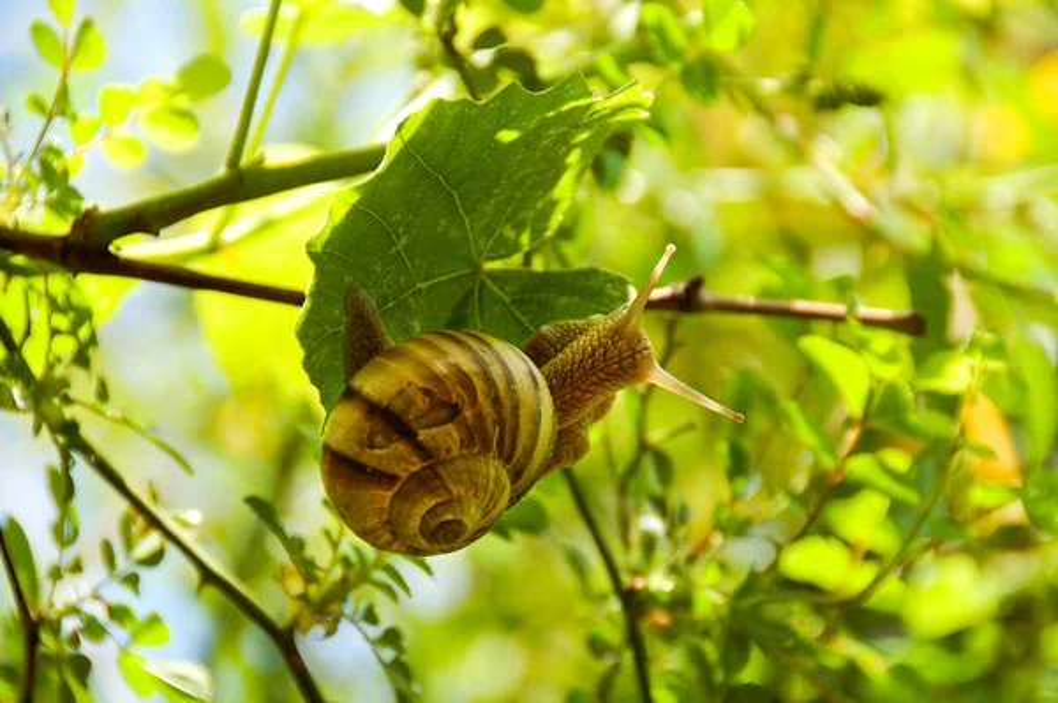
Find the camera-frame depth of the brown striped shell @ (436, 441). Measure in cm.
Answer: Around 23.8 centimetres.
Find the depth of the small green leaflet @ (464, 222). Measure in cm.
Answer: Around 24.6 centimetres.
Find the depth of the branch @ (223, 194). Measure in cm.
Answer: Around 24.7 centimetres.
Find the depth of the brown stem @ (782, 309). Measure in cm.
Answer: Around 25.8 centimetres.
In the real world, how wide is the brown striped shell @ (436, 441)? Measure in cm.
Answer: roughly 3.2 centimetres
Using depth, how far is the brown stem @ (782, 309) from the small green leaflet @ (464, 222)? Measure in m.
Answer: Roughly 0.047 metres.
